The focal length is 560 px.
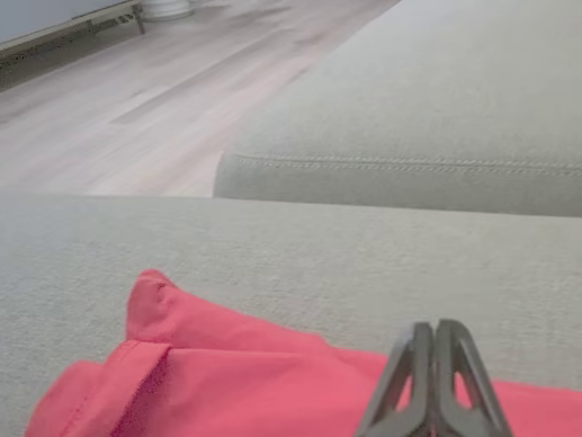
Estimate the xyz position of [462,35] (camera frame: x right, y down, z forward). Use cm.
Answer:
(22.8, -24.6, 75.0)

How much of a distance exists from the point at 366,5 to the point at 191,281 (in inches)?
123.35

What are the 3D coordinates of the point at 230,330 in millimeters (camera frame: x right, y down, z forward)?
(-21, 40, 202)

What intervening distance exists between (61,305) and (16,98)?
2.32 meters

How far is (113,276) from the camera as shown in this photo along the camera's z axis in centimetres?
33.6

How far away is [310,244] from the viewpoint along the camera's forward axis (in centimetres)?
33.5

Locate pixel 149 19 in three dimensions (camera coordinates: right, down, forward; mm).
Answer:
(-751, -1087, 3518)

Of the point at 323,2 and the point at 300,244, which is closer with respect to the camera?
the point at 300,244

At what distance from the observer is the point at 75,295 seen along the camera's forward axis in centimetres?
32.5

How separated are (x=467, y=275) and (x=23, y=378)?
0.684 ft

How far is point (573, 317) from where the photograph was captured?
221 mm

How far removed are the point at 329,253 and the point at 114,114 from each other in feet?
6.03

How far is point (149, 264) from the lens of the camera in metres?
0.34

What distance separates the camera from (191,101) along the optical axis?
6.634 ft

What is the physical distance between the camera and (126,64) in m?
2.65

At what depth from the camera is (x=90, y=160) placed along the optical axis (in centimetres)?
167.6

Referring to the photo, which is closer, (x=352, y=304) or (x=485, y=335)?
(x=485, y=335)

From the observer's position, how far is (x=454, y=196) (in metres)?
0.49

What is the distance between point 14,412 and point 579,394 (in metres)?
0.22

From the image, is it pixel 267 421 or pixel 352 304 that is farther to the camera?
pixel 352 304

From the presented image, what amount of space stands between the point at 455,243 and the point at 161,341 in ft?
0.56

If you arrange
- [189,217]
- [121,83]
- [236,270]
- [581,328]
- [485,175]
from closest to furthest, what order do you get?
[581,328] → [236,270] → [189,217] → [485,175] → [121,83]

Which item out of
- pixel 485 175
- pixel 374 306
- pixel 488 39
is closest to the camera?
pixel 374 306
